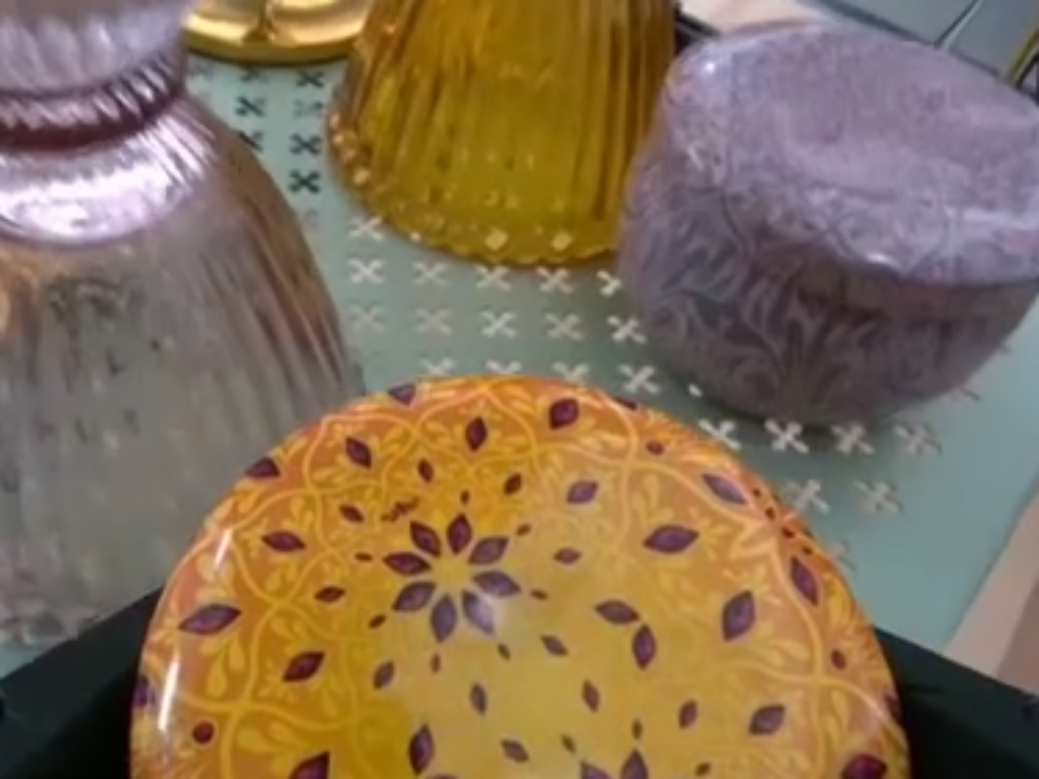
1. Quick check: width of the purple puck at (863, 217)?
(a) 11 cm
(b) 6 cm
b
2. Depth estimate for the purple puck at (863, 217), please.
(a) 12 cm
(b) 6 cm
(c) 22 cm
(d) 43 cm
a
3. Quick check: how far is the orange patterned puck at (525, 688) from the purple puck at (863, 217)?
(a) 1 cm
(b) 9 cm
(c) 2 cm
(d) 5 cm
b
